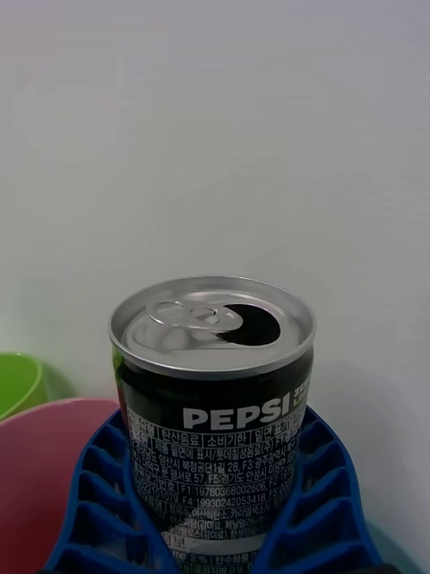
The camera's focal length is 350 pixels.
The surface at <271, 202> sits 19 centimetres from the camera.
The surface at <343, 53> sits 15 centimetres from the camera.
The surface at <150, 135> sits 22 centimetres from the camera.
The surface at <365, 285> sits 18 centimetres from the camera.
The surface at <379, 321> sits 19 centimetres from the camera.
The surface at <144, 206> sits 24 centimetres from the camera.
